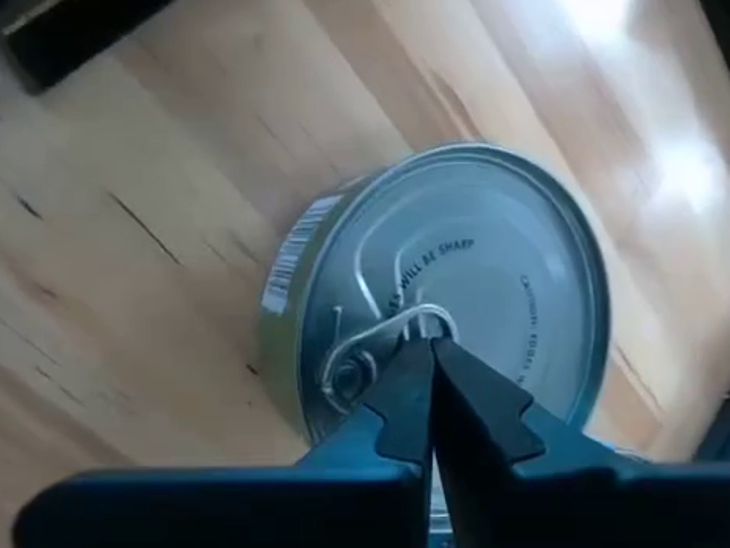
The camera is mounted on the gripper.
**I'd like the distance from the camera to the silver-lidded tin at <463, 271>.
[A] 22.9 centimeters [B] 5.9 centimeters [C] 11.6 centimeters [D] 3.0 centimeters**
C

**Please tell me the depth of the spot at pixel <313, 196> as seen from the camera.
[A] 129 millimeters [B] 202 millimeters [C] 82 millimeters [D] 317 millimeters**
A

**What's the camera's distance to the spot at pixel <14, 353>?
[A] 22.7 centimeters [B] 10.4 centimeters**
B

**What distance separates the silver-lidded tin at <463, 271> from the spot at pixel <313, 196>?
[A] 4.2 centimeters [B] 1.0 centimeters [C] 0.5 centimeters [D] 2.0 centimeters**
A

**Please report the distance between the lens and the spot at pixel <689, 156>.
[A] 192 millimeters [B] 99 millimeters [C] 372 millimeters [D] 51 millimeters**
A

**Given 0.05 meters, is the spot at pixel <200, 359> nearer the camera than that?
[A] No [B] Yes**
A

